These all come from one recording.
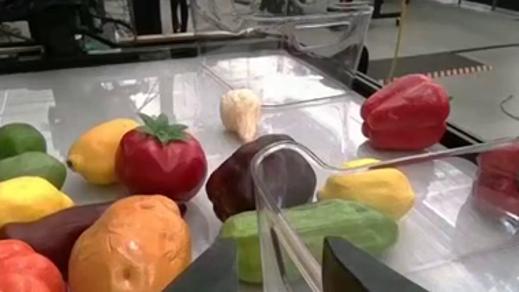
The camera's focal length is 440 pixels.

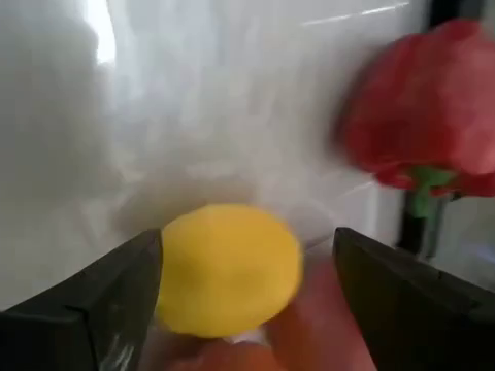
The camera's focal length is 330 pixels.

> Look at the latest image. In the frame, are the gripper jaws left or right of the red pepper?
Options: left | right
left
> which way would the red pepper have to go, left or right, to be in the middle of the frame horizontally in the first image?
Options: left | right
left
